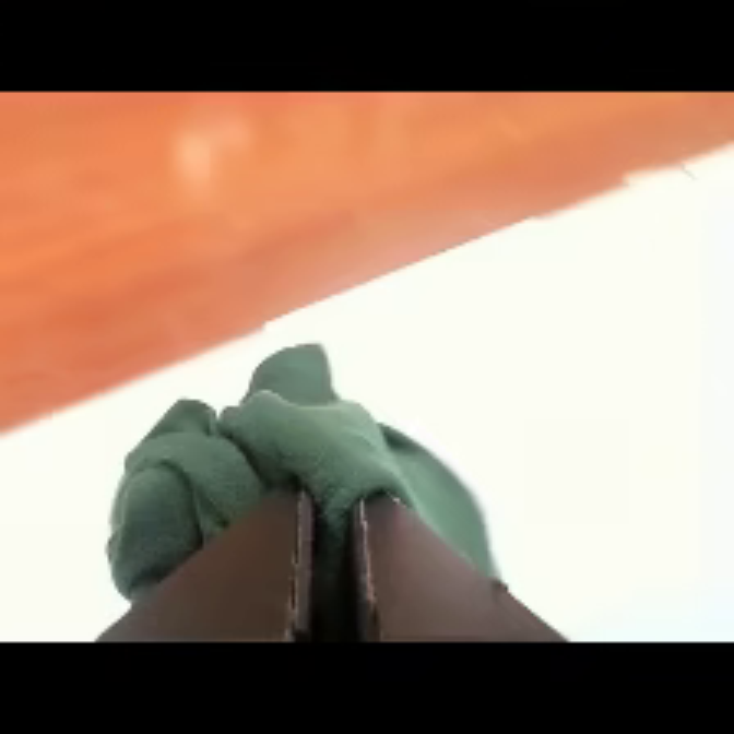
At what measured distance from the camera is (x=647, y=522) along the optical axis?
674 mm

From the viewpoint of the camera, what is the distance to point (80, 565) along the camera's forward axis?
2.013 ft

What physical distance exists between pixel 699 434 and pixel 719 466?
0.03 m

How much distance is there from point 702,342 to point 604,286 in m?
0.11

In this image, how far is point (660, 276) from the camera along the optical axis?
81.8 centimetres

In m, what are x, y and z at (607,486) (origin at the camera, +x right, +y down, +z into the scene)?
(0.234, 0.094, 0.691)

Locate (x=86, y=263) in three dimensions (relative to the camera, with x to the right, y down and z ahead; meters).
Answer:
(-0.210, -0.095, 0.648)

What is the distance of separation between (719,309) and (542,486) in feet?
0.95

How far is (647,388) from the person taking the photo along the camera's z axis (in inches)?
29.32

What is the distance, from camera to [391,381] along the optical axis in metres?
0.73

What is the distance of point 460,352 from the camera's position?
75.3 cm

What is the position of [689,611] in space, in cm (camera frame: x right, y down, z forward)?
(28.0, 18.7, 63.4)

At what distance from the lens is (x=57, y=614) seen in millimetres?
594

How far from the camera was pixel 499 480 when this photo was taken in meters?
0.69

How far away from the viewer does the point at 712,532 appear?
67.4 cm

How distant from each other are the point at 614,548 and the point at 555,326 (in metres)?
0.23

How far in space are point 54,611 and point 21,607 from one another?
2.5cm
